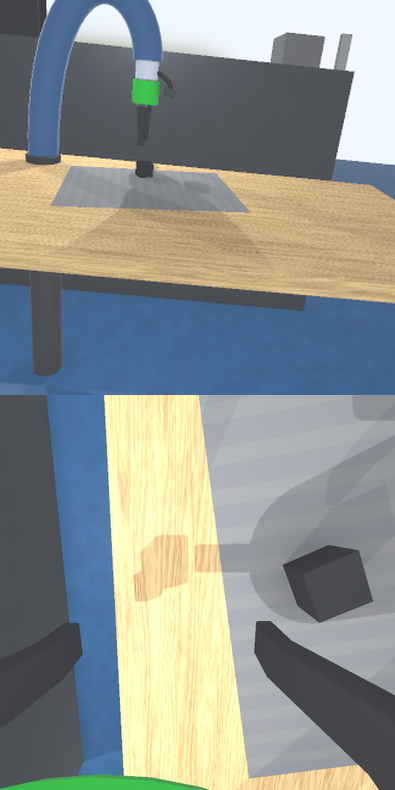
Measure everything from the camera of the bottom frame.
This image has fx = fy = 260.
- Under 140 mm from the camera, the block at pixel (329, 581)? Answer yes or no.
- No
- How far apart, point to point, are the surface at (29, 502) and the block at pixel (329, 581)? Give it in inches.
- 29.9 in
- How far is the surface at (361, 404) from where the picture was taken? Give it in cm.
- 17.8 cm
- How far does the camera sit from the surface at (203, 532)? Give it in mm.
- 195 mm
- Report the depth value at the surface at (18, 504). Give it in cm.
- 62.9 cm
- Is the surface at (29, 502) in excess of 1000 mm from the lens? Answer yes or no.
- No
